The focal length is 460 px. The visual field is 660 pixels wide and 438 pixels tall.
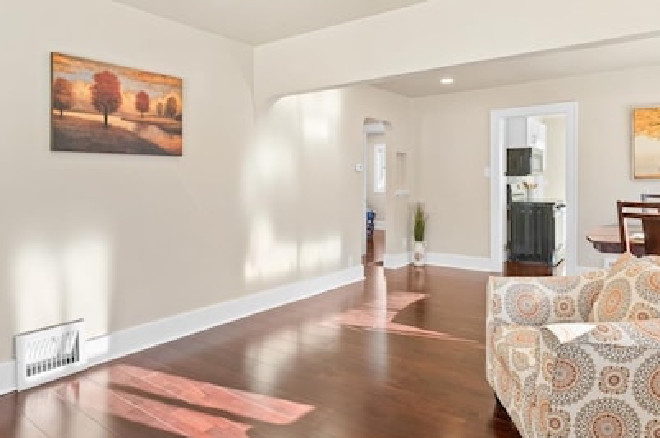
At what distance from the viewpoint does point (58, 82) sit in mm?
2802

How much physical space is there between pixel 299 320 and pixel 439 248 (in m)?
3.19

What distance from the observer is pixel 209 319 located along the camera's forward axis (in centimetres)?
387

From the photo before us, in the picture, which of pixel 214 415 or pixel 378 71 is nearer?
pixel 214 415

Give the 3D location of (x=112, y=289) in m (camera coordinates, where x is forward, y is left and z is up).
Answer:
(3.23, 1.51, -0.48)

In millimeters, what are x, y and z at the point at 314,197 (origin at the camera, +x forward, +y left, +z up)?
(4918, 169, 241)

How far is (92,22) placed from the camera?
294cm

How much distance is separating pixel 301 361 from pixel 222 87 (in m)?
2.29

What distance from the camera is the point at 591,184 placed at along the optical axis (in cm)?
542

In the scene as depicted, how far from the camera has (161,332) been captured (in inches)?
139

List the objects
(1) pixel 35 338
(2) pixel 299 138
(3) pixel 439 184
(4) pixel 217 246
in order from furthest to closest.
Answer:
(3) pixel 439 184 > (2) pixel 299 138 > (4) pixel 217 246 > (1) pixel 35 338

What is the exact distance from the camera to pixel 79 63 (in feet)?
9.49

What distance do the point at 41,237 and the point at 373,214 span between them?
749cm

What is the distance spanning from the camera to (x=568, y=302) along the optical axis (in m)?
2.33

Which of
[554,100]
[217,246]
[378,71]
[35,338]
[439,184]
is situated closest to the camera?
[35,338]

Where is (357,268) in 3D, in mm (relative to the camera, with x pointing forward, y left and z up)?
(5616, -320, -570)

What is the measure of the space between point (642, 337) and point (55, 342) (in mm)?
3071

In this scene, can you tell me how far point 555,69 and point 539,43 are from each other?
281 centimetres

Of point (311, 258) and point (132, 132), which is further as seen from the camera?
point (311, 258)

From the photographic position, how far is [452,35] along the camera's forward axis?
9.63 feet

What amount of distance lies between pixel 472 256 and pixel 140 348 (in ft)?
14.6

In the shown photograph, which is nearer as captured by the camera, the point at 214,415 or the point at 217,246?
the point at 214,415

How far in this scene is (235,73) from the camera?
12.9ft
